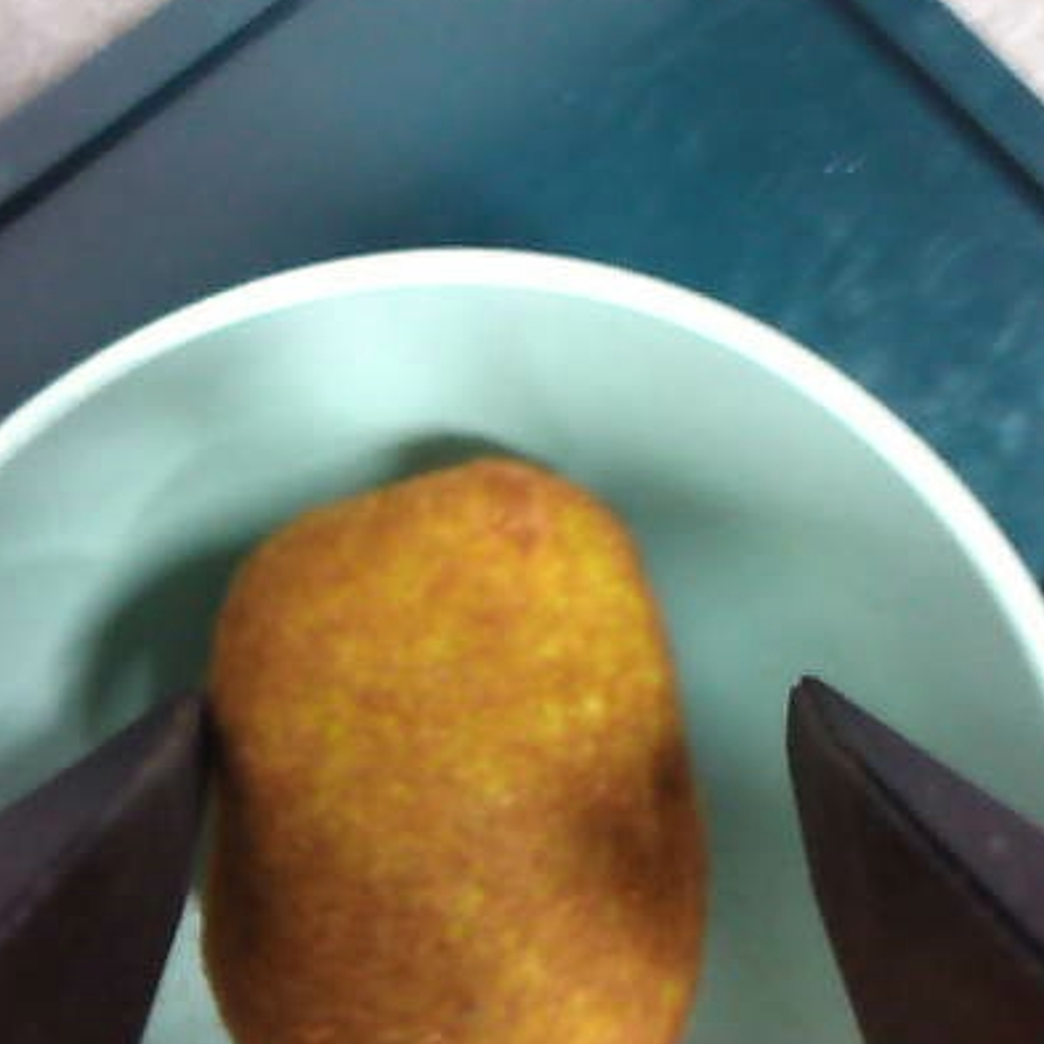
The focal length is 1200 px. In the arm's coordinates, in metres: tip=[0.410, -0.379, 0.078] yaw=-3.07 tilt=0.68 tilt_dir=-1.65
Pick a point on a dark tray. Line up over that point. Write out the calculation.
Dark tray: pixel (580, 22)
Where the gripper would land: (513, 719)
Gap right in the image ≈ 0.016 m
Gap up in the image ≈ 0.110 m
Image right, in the arm's axes = (cos(yaw), sin(yaw)) = (cos(-3.07), sin(-3.07)) = (-0.997, -0.072)
Image up, in the arm's axes = (-sin(yaw), cos(yaw)) = (0.072, -0.997)
Move = gap right * image right + gap up * image up = 0.016 * (-0.997, -0.072) + 0.110 * (0.072, -0.997) = (-0.008, -0.111) m
Target = tip + move = (0.410, -0.379) + (-0.008, -0.111) = (0.402, -0.490) m
Length of the move = sqrt((-0.008)^2 + (-0.111)^2) = 0.111 m
Lined up before the move (within 0.02 m)? 0.111 >= 0.02, so no
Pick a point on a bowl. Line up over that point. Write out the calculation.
Bowl: pixel (43, 593)
Where the gripper would land: (513, 719)
Gap right in the image ≈ -0.050 m
Gap up in the image ≈ 0.014 m
Image right, in the arm's axes = (cos(yaw), sin(yaw)) = (cos(-3.07), sin(-3.07)) = (-0.997, -0.072)
Image up, in the arm's axes = (-sin(yaw), cos(yaw)) = (0.072, -0.997)
Move = gap right * image right + gap up * image up = -0.050 * (-0.997, -0.072) + 0.014 * (0.072, -0.997) = (0.051, -0.010) m
Target = tip + move = (0.410, -0.379) + (0.051, -0.010) = (0.461, -0.389) m
Length of the move = sqrt(0.051^2 + (-0.010)^2) = 0.052 m
Lined up before the move (within 0.02 m)? 0.052 >= 0.02, so no
